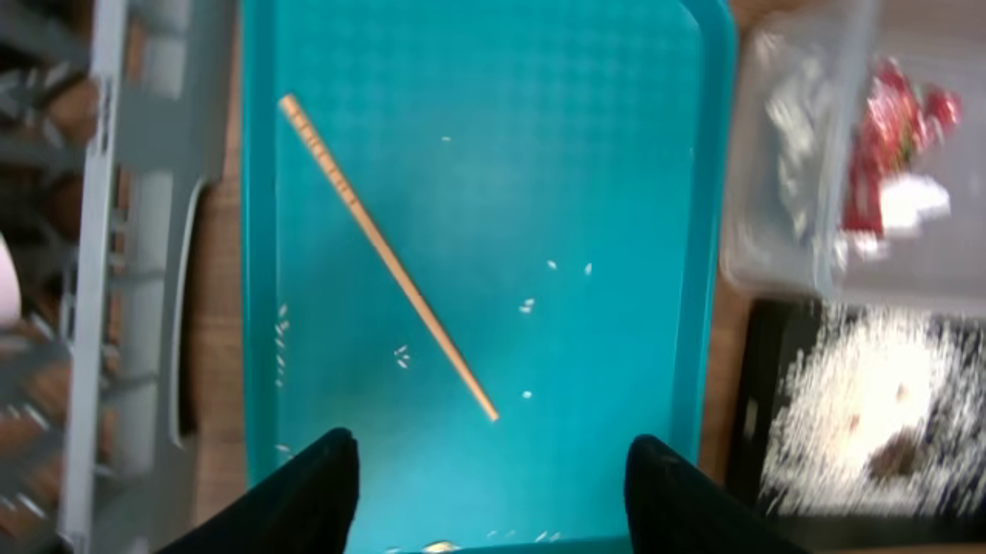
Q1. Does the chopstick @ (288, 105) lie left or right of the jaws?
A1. left

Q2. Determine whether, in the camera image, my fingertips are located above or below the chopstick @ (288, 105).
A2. below

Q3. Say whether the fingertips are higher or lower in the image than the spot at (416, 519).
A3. higher

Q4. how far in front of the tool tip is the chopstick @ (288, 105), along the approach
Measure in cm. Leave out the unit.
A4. 23.5

